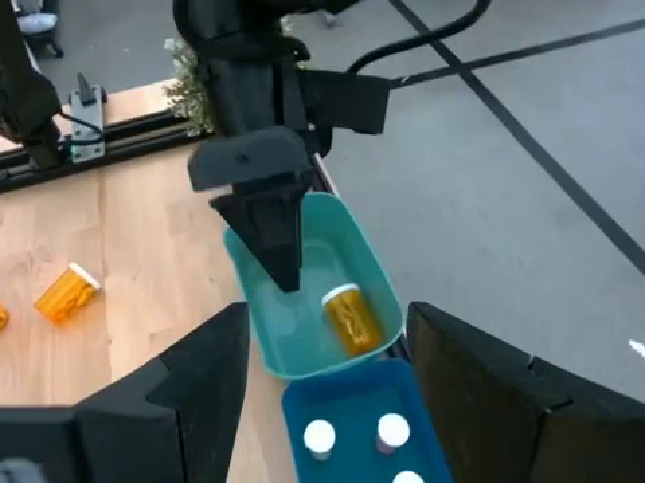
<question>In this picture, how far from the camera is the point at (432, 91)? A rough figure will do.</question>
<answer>The depth is 2.10 meters.</answer>
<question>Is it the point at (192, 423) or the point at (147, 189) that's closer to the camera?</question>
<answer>I'd say the point at (192, 423).</answer>
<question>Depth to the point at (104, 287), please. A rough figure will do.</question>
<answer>The point at (104, 287) sits about 0.53 meters away.</answer>
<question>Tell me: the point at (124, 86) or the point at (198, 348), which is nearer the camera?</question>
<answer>The nearer one is the point at (198, 348).</answer>
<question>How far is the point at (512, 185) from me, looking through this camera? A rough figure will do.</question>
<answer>Somewhere near 1.75 meters.</answer>
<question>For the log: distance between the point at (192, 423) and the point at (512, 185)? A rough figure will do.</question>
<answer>Around 1.86 meters.</answer>
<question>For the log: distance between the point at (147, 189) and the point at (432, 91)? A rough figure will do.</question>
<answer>Somewhere around 1.79 meters.</answer>
